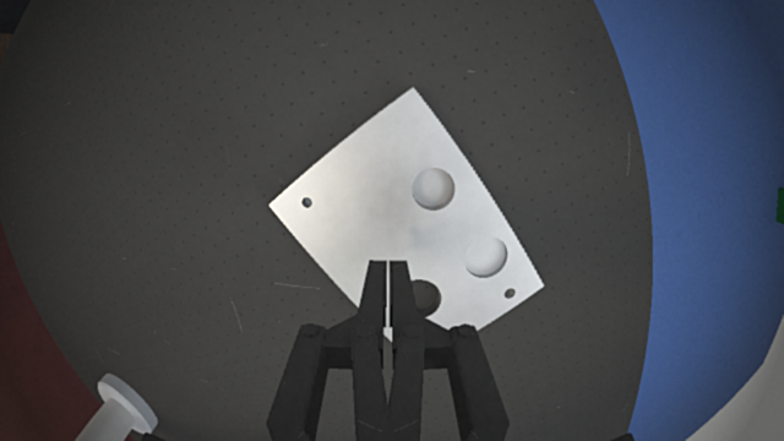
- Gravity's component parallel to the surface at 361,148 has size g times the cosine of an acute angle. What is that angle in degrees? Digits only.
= 90
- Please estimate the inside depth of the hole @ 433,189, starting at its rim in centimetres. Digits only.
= 0.8
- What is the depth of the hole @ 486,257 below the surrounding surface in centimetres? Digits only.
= 0.3
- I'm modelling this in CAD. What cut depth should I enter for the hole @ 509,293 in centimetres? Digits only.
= 0.5
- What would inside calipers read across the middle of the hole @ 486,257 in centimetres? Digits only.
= 2.3
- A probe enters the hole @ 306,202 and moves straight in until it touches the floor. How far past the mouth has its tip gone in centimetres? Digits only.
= 0.6
